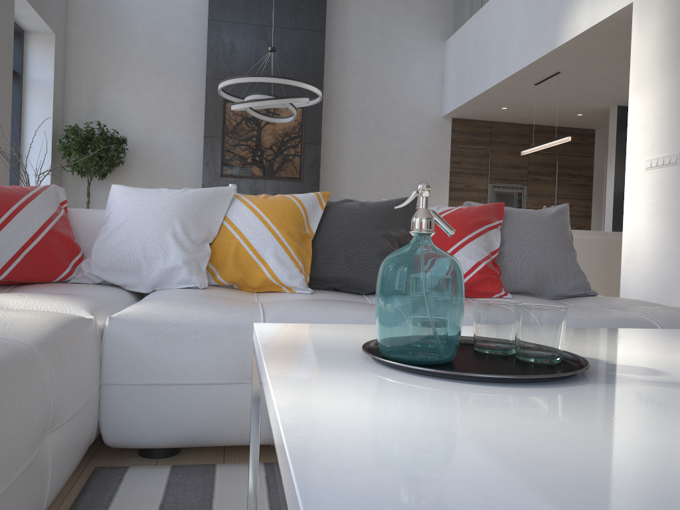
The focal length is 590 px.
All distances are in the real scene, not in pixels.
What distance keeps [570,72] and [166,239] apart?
5273 mm

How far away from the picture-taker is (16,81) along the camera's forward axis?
6867 millimetres

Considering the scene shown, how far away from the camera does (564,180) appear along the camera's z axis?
868 cm

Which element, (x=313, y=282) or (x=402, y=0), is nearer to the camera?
(x=313, y=282)

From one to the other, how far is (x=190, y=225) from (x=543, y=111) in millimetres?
6682

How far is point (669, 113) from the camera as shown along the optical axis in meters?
3.93

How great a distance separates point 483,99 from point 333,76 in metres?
2.08

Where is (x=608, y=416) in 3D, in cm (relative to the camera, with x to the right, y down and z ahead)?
(28, 17, 60)

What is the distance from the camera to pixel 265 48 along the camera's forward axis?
7.56 meters

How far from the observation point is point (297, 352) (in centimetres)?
90

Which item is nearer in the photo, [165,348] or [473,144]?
[165,348]

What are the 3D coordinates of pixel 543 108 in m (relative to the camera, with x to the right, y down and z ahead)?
(2.63, -1.89, 7.62)

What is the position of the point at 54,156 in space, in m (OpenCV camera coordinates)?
(-3.45, -1.19, 7.11)

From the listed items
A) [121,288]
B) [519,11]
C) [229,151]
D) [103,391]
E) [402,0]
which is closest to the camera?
[103,391]

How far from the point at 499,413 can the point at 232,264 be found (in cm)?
168

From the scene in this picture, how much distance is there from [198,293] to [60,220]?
674mm

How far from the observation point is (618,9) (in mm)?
4507

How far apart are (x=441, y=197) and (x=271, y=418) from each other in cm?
792

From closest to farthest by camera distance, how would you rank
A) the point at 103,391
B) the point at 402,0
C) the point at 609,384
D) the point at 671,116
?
the point at 609,384 → the point at 103,391 → the point at 671,116 → the point at 402,0

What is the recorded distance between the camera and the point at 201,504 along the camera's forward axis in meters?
1.34

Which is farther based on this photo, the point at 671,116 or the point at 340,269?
the point at 671,116

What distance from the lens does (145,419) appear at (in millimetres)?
1539

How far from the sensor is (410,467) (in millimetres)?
443
